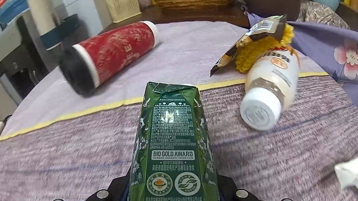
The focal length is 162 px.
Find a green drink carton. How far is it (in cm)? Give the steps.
Location: (172, 164)
Edge pixels: (131, 163), (213, 163)
Span in pixels = 213 - 131 = 82 px
Actual span: about 4.5 cm
Depth = focal length * actual span / span in pixels = 162 * 4.5 / 82 = 8.9 cm
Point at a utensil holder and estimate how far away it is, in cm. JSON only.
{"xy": [122, 3], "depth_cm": 53.8}
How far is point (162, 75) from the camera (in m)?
0.240
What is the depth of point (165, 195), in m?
0.072
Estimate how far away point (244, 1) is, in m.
0.420
